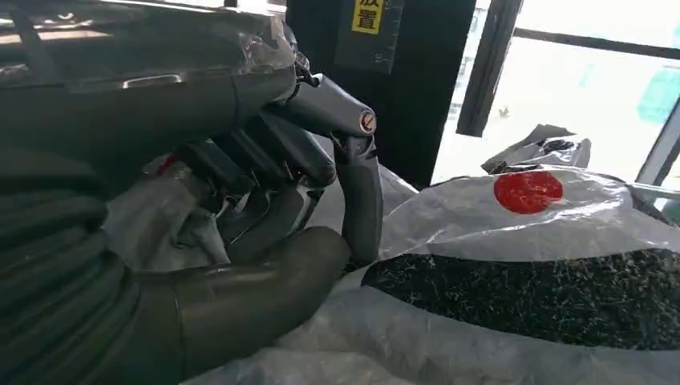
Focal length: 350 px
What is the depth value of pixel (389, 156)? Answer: 13.1 inches
